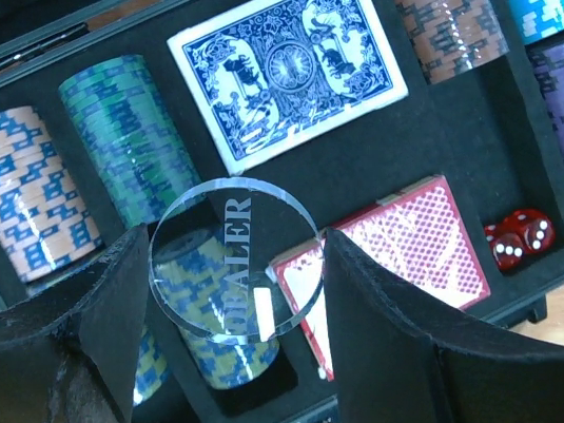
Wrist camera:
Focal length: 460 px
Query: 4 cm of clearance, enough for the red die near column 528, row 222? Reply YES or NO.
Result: YES
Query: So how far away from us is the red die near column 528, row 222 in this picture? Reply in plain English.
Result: From where the picture was taken, the red die near column 528, row 222 is about 23.5 cm away.
